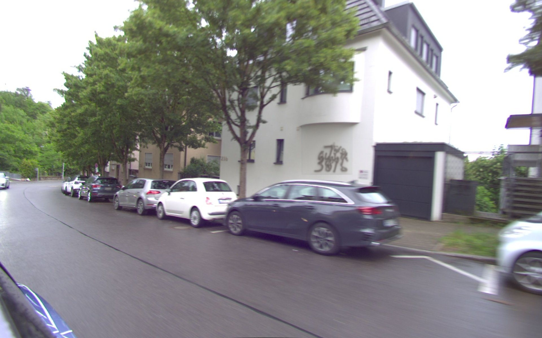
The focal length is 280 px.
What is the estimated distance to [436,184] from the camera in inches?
382

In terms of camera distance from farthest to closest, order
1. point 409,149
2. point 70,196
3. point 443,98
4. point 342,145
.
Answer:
1. point 70,196
2. point 443,98
3. point 342,145
4. point 409,149

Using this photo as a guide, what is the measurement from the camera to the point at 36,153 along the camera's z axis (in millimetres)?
69110

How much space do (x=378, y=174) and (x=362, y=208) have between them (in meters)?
6.58

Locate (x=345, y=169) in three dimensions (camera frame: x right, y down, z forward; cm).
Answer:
(328, 5, 1177)

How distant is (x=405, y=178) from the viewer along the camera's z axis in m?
10.5

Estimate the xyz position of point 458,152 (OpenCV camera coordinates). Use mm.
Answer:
(6417, -505, 9434)

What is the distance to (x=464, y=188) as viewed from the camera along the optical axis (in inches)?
369

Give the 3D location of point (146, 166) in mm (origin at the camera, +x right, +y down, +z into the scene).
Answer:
(-12072, -141, 28164)

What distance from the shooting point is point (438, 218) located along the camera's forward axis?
9600 mm

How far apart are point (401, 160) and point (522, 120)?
20.3ft

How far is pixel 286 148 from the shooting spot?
1398 cm

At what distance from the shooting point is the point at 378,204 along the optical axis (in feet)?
17.1

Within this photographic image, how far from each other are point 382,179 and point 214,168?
13.7 metres

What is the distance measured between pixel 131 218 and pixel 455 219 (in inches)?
442

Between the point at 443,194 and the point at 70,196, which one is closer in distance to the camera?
the point at 443,194

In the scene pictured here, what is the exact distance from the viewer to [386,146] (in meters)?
10.8

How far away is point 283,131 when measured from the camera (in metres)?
14.2

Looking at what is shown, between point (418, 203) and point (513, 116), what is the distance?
5.58 m

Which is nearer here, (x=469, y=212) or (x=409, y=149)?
(x=469, y=212)

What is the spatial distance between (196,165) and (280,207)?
57.1 ft

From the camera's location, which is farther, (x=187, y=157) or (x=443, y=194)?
(x=187, y=157)

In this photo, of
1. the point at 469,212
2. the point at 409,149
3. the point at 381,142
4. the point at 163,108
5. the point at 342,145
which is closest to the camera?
the point at 469,212
